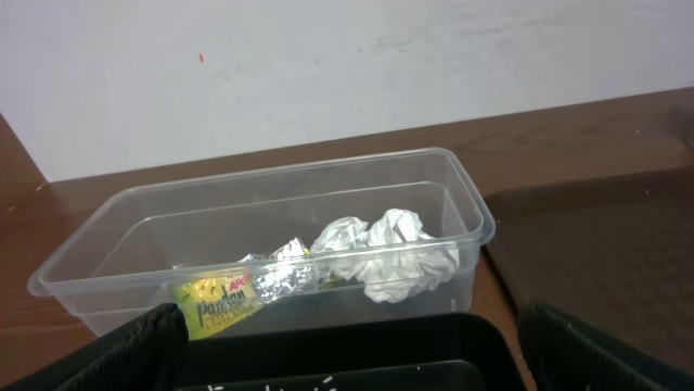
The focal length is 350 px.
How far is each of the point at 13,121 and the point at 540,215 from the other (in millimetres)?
804

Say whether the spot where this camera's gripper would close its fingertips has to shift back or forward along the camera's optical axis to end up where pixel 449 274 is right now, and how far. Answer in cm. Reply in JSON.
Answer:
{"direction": "forward", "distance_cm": 14.3}

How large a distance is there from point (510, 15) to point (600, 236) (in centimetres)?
36.3

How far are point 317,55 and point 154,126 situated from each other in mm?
302

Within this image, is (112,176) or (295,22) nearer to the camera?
(295,22)

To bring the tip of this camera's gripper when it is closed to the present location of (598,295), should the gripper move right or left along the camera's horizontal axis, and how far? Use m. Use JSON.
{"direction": "right", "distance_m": 0.198}

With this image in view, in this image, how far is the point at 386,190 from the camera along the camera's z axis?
0.335 meters

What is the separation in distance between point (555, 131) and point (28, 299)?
70.9 cm

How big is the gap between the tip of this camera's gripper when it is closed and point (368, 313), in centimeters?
16.9

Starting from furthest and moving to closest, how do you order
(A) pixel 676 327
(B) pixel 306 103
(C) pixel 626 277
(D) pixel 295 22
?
(B) pixel 306 103 > (D) pixel 295 22 > (C) pixel 626 277 > (A) pixel 676 327

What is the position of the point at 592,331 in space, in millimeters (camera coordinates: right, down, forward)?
(50, 28, 72)

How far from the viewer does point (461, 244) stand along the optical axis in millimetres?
215

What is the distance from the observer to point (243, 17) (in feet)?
1.686

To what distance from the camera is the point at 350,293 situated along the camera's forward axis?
0.801ft

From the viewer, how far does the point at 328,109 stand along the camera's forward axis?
0.588 meters

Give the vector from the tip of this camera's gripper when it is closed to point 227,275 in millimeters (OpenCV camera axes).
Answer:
(-78, 17, 131)

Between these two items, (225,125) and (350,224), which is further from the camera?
(225,125)

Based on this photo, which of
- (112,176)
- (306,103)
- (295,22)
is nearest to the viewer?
(295,22)

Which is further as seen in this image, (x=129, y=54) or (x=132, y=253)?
(x=129, y=54)

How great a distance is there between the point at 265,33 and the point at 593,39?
50.8cm

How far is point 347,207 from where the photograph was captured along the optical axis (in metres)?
0.344

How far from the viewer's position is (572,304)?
0.899 feet

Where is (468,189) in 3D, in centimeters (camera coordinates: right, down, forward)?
(8.6, -0.5, 25.5)

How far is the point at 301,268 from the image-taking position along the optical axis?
22.6 centimetres

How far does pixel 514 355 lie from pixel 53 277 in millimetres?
336

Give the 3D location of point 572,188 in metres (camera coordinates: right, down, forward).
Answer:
(0.250, -0.008, 0.392)

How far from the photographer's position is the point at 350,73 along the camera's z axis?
559 millimetres
